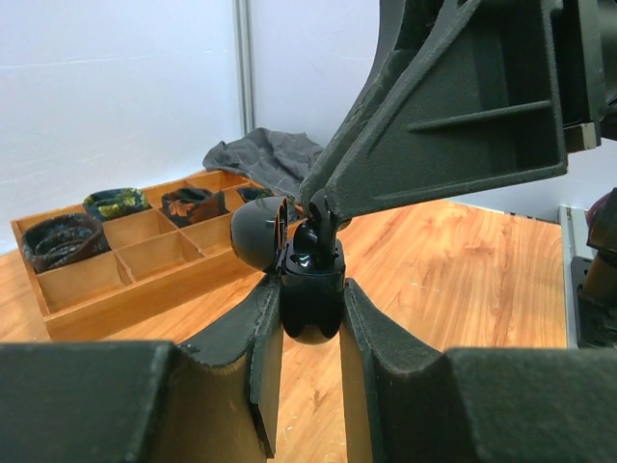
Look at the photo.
The offset in depth of the spot at (121,110) relative to the spot at (140,264) is 18 cm.
Of the spot at (379,394) and the spot at (542,314), the one nearer the lens is the spot at (379,394).
Relative to the camera, the spot at (112,111) sits at a depth of 65 cm.
Checking the spot at (325,422) against the spot at (130,283), the one with less depth is the spot at (325,422).
The distance of the spot at (379,394) from the spot at (112,111) is about 74 cm.
The real-world distance between the spot at (542,314) and the spot at (140,264) is approximately 50 cm.
The distance from the spot at (325,422) to the spot at (130,283) is 26 cm.
